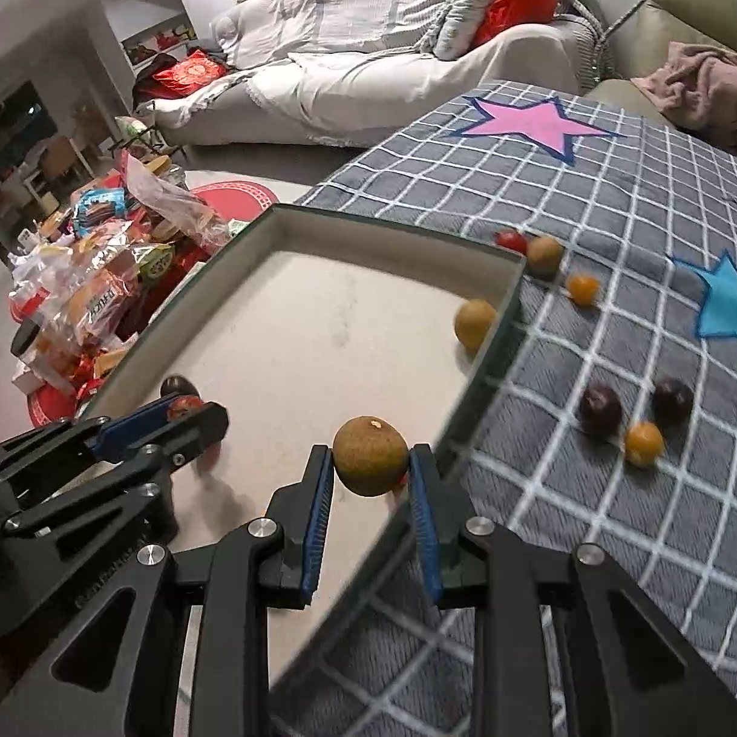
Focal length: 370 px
Operator: Find the true width of the brown round fruit. No need to be exact. Use a full sentence.
Robot: Measured across, the brown round fruit comes to 24 mm.
Operator: What's the 3D distance the brown round fruit at x=370, y=456 to the checked blanket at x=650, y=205? No need to be exact. Use a full sentence.
Robot: As the crow flies, the brown round fruit to the checked blanket is 344 mm.
Operator: Determine whether the brown round fruit or the checked blanket is closer to the camera. Use a full sentence.
Robot: Comparing the brown round fruit with the checked blanket, the nearer to the camera is the brown round fruit.
